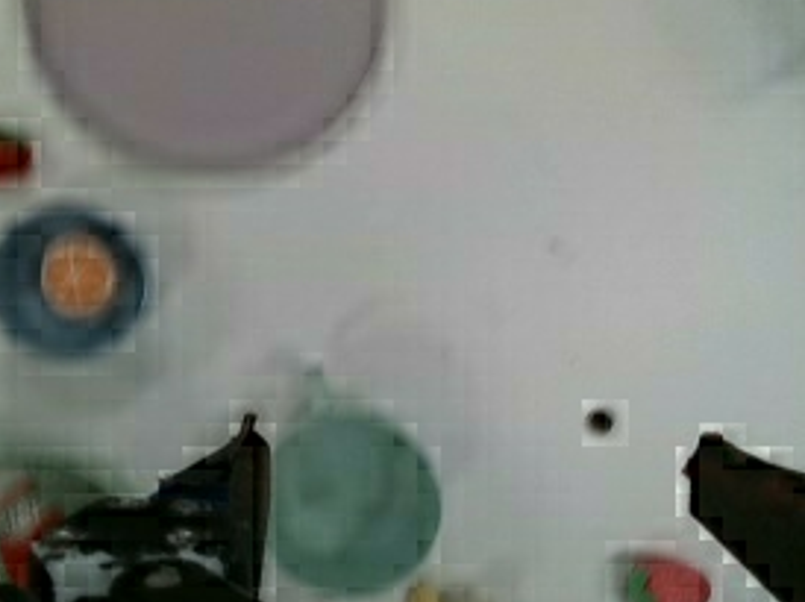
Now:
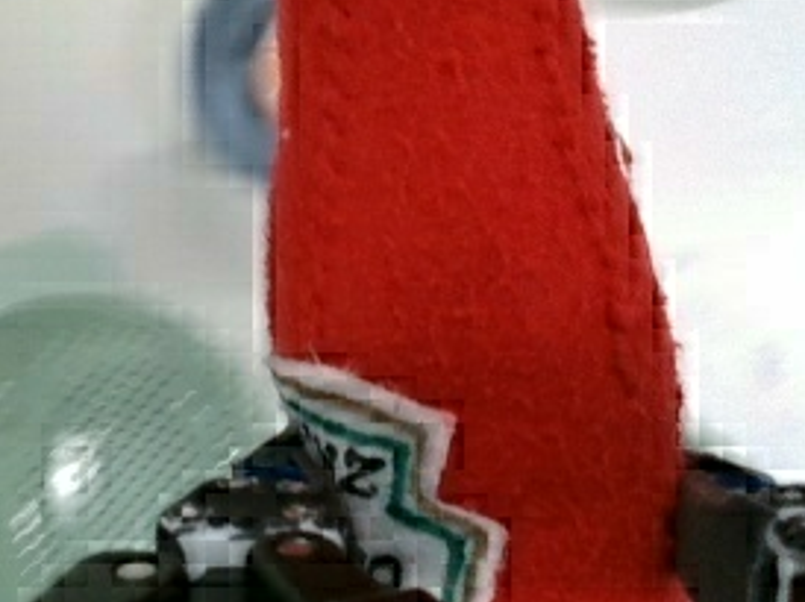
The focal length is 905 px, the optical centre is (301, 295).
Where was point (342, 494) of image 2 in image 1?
on the gripper
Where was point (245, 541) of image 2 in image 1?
on the gripper
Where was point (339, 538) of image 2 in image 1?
on the gripper
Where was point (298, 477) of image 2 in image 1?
on the gripper
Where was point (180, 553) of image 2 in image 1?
on the gripper
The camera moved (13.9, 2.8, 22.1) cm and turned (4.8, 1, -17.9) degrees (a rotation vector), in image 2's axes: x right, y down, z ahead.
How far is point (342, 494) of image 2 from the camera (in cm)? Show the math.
Same point in image 1: it moves with the camera, so can't triangulate
Depth by eye ≈ 13.3 cm
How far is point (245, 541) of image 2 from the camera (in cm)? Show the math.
Same point in image 1: it moves with the camera, so can't triangulate
Depth by eye ≈ 11.2 cm
